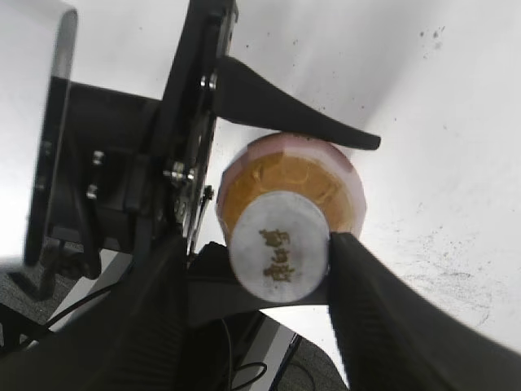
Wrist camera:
Question: how far away is the cap seen at (278,248) from the camera in this shot
Use meters. Roughly is fine. Digits only.
Answer: 0.11

Question: Find the gripper-frame vertical offset from the pointing axis to the cap seen at (278,248). Use meters. Roughly is fine. Digits only. Count up as positive.
Answer: +0.01

